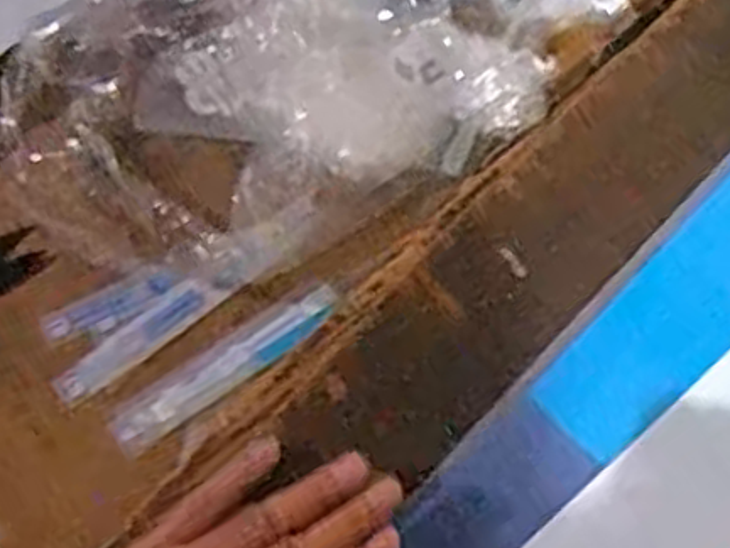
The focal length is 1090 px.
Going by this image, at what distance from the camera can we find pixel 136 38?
0.591 meters

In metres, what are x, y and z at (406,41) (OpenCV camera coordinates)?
(0.022, -0.125, 0.584)

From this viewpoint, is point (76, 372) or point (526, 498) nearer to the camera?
point (526, 498)

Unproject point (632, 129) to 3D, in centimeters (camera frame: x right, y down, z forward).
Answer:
(14.3, -7.7, 57.4)

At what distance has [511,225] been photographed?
0.564m

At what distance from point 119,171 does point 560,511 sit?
296 millimetres

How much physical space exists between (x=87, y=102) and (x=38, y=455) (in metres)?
0.192

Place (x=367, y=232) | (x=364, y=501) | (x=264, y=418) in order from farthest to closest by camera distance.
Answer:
(x=367, y=232) > (x=264, y=418) > (x=364, y=501)

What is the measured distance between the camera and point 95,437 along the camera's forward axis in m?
0.571

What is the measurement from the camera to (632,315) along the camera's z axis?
0.531 metres

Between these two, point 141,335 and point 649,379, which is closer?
point 649,379

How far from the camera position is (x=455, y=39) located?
58.9 cm

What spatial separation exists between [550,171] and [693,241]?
8.4 cm

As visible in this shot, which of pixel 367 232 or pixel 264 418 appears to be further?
pixel 367 232

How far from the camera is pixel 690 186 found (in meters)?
0.561

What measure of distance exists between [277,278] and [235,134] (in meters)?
0.085

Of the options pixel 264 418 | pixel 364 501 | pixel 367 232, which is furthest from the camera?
pixel 367 232

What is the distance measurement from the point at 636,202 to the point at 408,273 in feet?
0.411

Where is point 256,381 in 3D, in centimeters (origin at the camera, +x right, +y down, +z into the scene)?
(-5.6, 5.5, 56.8)

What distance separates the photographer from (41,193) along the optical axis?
597mm

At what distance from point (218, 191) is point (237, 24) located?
0.093 meters

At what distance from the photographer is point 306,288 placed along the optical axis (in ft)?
1.948

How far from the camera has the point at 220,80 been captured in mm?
621
